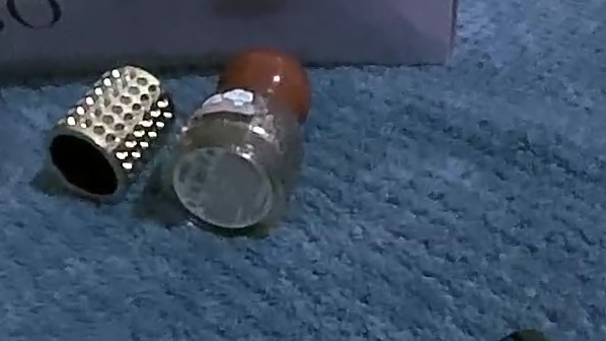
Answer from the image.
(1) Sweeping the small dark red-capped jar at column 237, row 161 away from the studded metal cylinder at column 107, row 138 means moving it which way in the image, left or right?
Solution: right
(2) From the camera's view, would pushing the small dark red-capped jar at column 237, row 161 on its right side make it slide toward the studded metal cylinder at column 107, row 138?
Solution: yes
